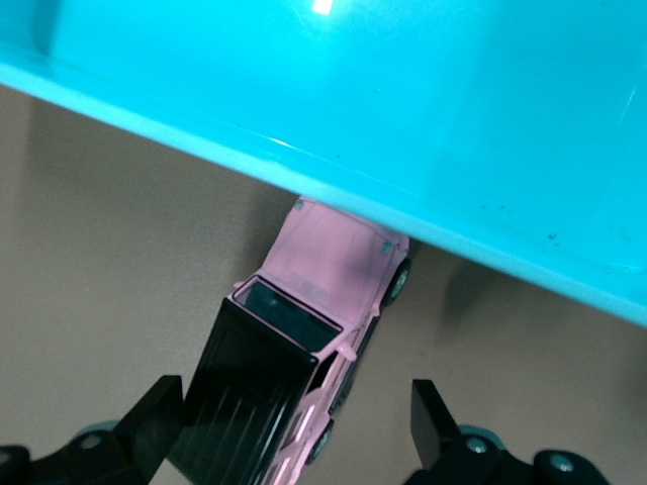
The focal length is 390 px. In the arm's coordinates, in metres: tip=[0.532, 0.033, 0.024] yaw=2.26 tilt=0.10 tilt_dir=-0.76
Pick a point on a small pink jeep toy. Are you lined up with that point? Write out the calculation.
Small pink jeep toy: pixel (325, 303)
Where the gripper would land: (300, 386)
Error right in the picture ≈ 0.012 m
Error up in the picture ≈ 0.040 m
Picture right, in the arm's axes = (cos(yaw), sin(yaw)) = (cos(2.26), sin(2.26)) = (-0.636, 0.772)
Picture up, in the arm's axes = (-sin(yaw), cos(yaw)) = (-0.772, -0.636)
Move = error right × picture right + error up × picture up = 0.012 × (-0.636, 0.772) + 0.040 × (-0.772, -0.636) = (-0.039, -0.016) m
New position = tip + move = (0.532, 0.033) + (-0.039, -0.016) = (0.493, 0.017) m
Length of the move = √((-0.039)² + (-0.016)²) = 0.042 m
Lined up (within 0.02 m)? 0.042 ≥ 0.02, so no
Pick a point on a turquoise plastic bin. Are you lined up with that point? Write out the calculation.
Turquoise plastic bin: pixel (425, 110)
Where the gripper would land: (300, 386)
Error right in the picture ≈ 0.054 m
Error up in the picture ≈ 0.115 m
Picture right, in the arm's axes = (cos(yaw), sin(yaw)) = (cos(2.26), sin(2.26)) = (-0.636, 0.772)
Picture up, in the arm's axes = (-sin(yaw), cos(yaw)) = (-0.772, -0.636)
Move = error right × picture right + error up × picture up = 0.054 × (-0.636, 0.772) + 0.115 × (-0.772, -0.636) = (-0.123, -0.031) m
New position = tip + move = (0.532, 0.033) + (-0.123, -0.031) = (0.409, 0.002) m
Length of the move = √((-0.123)² + (-0.031)²) = 0.127 m
Lined up (within 0.02 m)? 0.127 ≥ 0.02, so no
